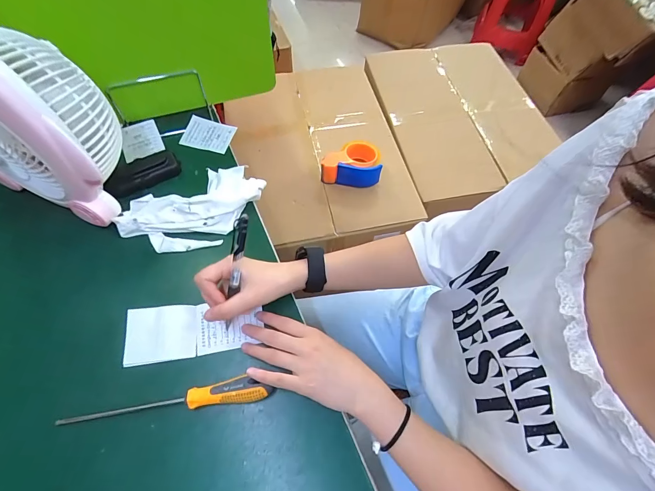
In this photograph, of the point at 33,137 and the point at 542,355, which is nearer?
the point at 542,355

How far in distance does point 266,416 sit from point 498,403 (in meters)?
0.253

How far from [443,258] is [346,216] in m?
0.344

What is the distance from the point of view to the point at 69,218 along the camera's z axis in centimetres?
47.8

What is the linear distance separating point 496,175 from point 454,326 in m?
0.660

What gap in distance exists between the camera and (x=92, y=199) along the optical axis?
17.26 inches

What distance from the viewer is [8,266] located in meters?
0.436

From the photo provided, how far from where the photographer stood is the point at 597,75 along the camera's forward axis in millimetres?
1344

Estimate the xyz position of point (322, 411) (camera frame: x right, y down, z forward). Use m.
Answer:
(-0.006, 0.197, 0.385)

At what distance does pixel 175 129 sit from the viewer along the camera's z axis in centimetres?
59.2

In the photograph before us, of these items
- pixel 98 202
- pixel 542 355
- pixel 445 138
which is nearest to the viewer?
pixel 542 355

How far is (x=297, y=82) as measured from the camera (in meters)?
0.938

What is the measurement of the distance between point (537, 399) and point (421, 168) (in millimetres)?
726

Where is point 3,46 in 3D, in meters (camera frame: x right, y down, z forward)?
(-0.356, -0.220, 0.358)

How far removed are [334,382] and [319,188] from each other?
0.499 meters

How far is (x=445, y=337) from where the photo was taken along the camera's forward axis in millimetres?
460

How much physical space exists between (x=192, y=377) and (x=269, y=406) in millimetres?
99

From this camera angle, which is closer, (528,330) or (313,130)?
(528,330)

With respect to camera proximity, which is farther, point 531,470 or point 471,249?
point 471,249

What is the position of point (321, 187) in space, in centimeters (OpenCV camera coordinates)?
(-1.5, -13.8, 77.5)

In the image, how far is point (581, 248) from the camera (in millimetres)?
238

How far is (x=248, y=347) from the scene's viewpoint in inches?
15.95

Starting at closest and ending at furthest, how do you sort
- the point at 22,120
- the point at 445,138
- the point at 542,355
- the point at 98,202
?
the point at 542,355
the point at 22,120
the point at 98,202
the point at 445,138
